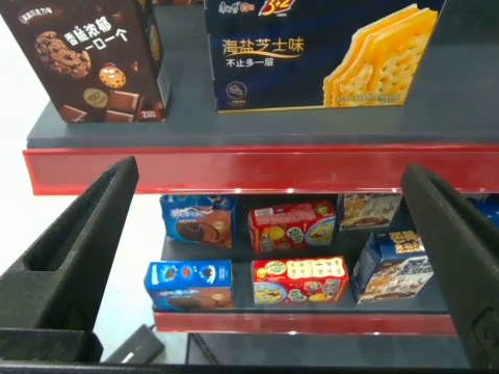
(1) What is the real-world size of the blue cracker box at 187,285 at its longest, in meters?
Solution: 0.128 meters
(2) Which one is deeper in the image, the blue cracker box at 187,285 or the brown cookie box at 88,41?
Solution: the blue cracker box
